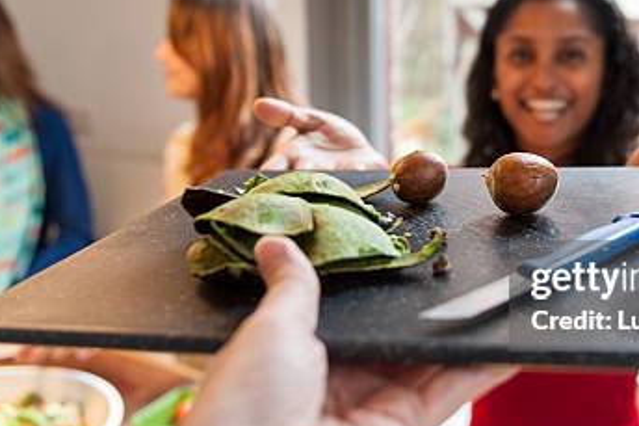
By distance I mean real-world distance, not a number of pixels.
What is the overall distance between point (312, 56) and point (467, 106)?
0.59 metres

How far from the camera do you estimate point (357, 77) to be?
6.11ft

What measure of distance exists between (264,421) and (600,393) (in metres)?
0.73

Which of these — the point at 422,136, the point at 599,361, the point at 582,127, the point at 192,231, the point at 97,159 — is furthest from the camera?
the point at 97,159

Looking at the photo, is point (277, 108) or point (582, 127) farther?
point (582, 127)

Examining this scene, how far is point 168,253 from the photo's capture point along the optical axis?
23.2 inches

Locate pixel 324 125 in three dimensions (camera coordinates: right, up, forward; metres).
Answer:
(0.01, 0.10, 0.93)

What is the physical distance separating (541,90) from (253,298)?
78 centimetres

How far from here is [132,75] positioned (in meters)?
2.28

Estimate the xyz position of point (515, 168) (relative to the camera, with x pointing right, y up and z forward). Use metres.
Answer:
(0.15, 0.03, 0.62)

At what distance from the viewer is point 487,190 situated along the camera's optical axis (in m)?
0.68

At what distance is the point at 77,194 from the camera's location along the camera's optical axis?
226cm

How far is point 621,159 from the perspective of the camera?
47.9 inches

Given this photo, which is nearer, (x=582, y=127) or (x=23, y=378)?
(x=23, y=378)

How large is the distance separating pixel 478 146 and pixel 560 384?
415 mm

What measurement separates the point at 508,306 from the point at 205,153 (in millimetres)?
1300

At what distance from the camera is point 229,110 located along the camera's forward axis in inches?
67.0

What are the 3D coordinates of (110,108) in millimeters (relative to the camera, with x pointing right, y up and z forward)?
(-569, 287, 2354)

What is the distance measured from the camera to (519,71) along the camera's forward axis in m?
1.21

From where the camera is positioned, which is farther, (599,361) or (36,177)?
(36,177)

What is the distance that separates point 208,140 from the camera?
5.63 feet

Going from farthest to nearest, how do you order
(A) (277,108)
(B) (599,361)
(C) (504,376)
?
(A) (277,108) → (C) (504,376) → (B) (599,361)

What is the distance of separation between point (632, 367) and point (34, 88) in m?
2.08
